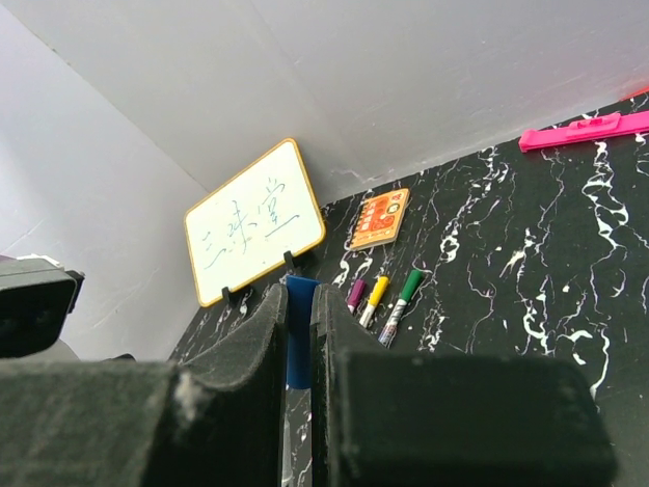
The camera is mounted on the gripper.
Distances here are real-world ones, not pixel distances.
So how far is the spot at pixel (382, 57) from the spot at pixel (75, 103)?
about 59.7 centimetres
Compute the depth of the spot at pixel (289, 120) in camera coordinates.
about 70.5 centimetres
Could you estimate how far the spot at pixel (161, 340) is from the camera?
about 80.9 centimetres
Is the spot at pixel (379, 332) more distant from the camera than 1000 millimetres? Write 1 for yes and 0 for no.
0
